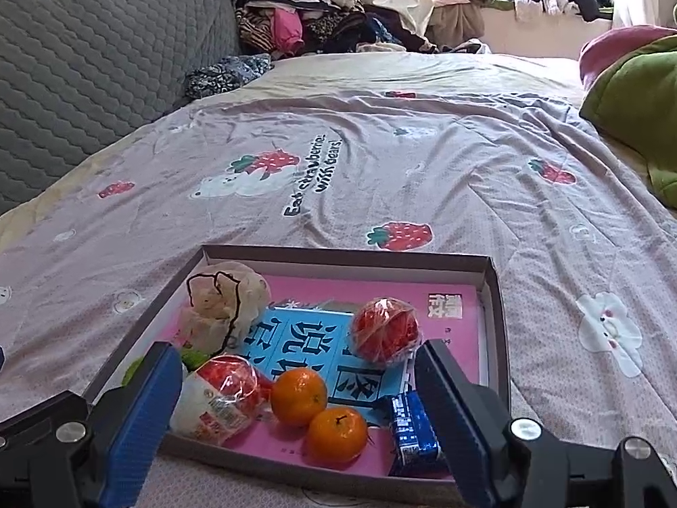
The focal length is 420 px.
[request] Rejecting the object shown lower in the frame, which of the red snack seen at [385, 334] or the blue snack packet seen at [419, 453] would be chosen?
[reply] The red snack
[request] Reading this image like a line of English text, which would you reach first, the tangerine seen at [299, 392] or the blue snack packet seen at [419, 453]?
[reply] The tangerine
